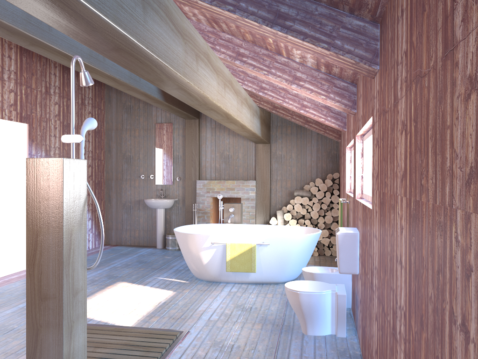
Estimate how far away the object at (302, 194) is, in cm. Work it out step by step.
Opposite edges: (294, 193), (313, 196)
Physical span ≈ 33.8 cm
Span in pixels = √((313 - 294)² + (196 - 193)²) = 19 px
Focal length ≈ 410 px
Distance from the camera = focal length · physical span / span in pixels = 410 · 33.8 / 19 = 729.4 cm
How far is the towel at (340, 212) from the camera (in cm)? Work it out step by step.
Opposite edges: (340, 198), (340, 226)
Physical span ≈ 34.3 cm
Span in pixels = 226 - 198 = 28 px
Distance from the camera = focal length · physical span / span in pixels = 410 · 34.3 / 28 = 502.2 cm
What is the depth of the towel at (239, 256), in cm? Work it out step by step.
Opposite edges: (226, 257), (256, 257)
Physical span ≈ 36.5 cm
Span in pixels = 256 - 226 = 30 px
Distance from the camera = focal length · physical span / span in pixels = 410 · 36.5 / 30 = 498.8 cm
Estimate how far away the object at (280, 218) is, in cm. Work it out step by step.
Opposite edges: (280, 210), (281, 225)
Physical span ≈ 26.8 cm
Span in pixels = √((281 - 280)² + (225 - 210)²) = 15 px
Distance from the camera = focal length · physical span / span in pixels = 410 · 26.8 / 15 = 732.5 cm
